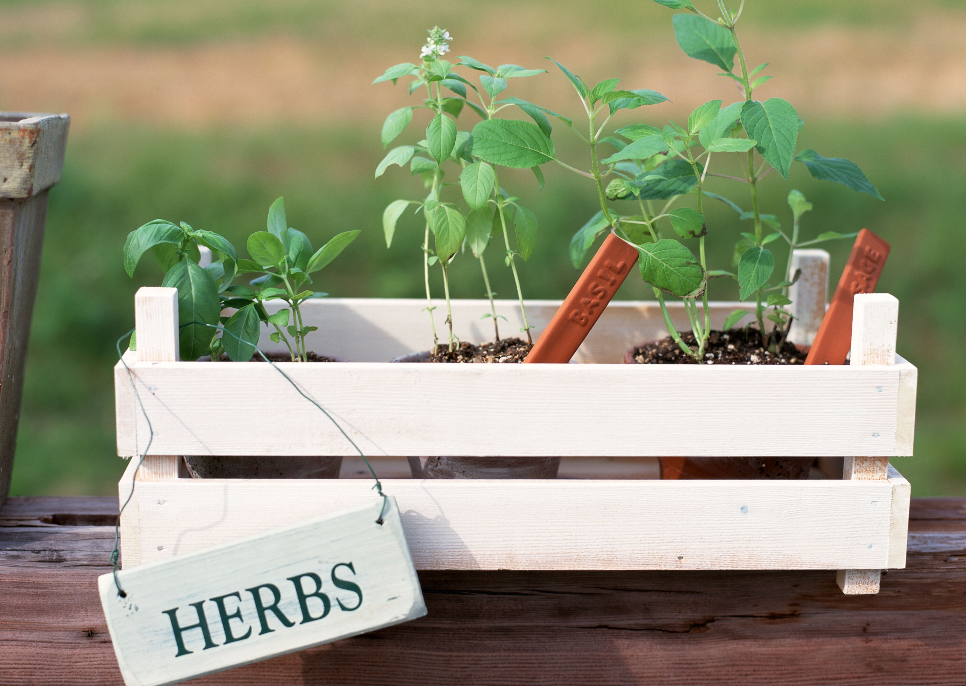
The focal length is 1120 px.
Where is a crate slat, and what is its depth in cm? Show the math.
Location: (555, 517)
Edge pixels: (138, 511), (903, 528)
Span in pixels = √((903 - 138)² + (528 - 511)²) = 765 px
True span ≈ 40.3 cm
Depth = focal length · true span / span in pixels = 1120 · 40.3 / 765 = 59.0 cm
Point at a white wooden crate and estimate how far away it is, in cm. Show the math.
Location: (521, 428)
Edge pixels: (121, 422), (909, 451)
Span in pixels = √((909 - 121)² + (451 - 422)²) = 789 px
True span ≈ 40.9 cm
Depth = focal length · true span / span in pixels = 1120 · 40.9 / 789 = 58.1 cm
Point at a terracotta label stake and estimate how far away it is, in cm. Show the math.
Location: (844, 297)
Edge pixels: (820, 363), (875, 235)
Span in pixels = √((875 - 820)² + (363 - 235)²) = 139 px
True span ≈ 8.1 cm
Depth = focal length · true span / span in pixels = 1120 · 8.1 / 139 = 65.3 cm
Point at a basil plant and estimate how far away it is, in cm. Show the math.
Location: (469, 166)
Edge pixels: (442, 30), (497, 337)
Span in pixels = √((497 - 442)² + (337 - 30)²) = 312 px
True span ≈ 17.7 cm
Depth = focal length · true span / span in pixels = 1120 · 17.7 / 312 = 63.5 cm
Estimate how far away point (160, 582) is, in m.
0.549
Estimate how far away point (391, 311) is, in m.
0.765
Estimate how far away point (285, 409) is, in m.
0.571
